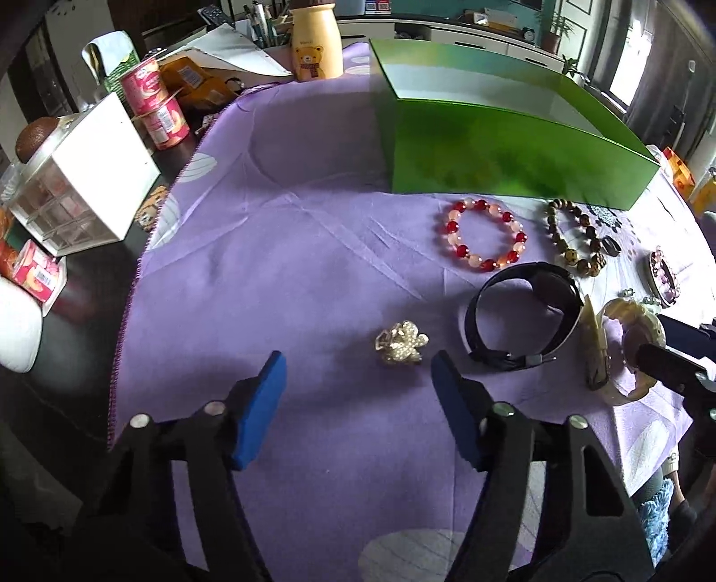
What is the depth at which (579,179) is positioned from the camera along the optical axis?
0.518 feet

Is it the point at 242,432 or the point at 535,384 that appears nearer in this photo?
the point at 242,432

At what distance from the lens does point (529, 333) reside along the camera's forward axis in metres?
0.133

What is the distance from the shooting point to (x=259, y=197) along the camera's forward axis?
0.624 feet

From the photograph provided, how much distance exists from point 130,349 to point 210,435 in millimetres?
136

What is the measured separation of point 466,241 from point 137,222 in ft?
0.927

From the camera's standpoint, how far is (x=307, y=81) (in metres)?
0.311

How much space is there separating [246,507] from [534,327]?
18.5 centimetres

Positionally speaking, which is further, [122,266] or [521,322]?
[122,266]

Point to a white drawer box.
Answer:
(75,178)

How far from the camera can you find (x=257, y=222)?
17.8cm

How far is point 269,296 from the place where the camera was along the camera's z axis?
0.152 metres

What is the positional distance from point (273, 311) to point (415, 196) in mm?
121

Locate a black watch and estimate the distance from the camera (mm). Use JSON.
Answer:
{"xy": [521, 310], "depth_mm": 140}

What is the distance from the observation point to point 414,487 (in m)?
0.100

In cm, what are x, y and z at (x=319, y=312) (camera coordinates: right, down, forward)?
(-2.0, 1.5, 14.6)

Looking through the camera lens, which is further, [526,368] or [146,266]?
[146,266]

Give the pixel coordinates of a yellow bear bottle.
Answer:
[315, 43]

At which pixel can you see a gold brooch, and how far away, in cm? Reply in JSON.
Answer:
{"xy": [400, 343], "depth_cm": 12.4}

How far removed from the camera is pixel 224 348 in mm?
137

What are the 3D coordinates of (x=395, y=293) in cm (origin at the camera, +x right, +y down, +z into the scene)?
(2.0, 0.5, 15.0)

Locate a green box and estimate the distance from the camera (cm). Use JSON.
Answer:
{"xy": [514, 151], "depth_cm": 14.5}

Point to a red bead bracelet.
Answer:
[485,235]
